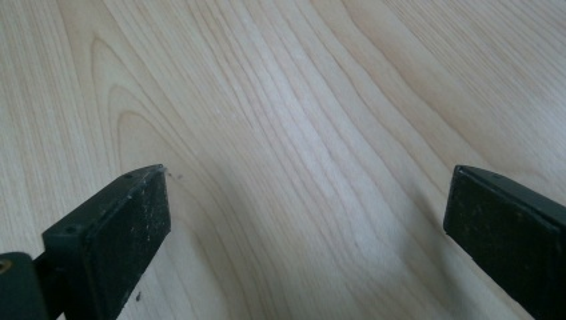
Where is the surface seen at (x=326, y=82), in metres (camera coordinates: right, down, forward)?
(0.019, -0.034, 0.126)

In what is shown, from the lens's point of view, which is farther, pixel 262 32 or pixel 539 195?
pixel 262 32

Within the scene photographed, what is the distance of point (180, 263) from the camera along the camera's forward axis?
0.338 ft

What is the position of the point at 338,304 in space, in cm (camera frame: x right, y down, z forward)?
(1.9, 4.9, 9.7)

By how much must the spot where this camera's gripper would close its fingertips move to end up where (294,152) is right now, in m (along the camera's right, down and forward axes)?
(-0.004, -0.009, 0.003)

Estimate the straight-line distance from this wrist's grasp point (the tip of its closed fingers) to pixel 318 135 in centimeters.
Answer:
1.8

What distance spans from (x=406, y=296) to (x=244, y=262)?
2.21 inches

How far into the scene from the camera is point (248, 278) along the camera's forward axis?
0.330 ft

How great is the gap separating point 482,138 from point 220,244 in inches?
4.32

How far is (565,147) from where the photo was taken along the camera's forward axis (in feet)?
0.369

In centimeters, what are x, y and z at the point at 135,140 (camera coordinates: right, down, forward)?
(-6.1, -0.8, 12.0)

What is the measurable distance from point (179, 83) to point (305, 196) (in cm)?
7.5

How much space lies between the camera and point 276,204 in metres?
0.109

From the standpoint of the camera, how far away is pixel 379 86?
125mm

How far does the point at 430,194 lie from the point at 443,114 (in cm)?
3.5

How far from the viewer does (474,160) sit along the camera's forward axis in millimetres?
112

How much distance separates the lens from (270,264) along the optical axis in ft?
0.334

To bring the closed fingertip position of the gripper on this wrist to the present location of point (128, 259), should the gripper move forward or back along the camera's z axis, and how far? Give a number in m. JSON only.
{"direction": "back", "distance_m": 0.044}

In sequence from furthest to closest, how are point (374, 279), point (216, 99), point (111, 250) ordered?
point (216, 99)
point (374, 279)
point (111, 250)

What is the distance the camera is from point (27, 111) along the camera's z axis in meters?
0.127

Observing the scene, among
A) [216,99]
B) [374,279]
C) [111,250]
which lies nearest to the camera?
[111,250]

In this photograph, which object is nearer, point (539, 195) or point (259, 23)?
point (539, 195)

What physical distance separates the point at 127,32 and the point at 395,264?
156 mm

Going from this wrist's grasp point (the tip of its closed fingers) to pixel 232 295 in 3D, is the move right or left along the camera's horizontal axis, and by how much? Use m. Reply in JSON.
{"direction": "left", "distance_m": 0.026}

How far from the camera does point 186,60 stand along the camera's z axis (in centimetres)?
13.3

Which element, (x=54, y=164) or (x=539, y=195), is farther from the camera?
(x=54, y=164)

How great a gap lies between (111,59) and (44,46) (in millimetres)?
36
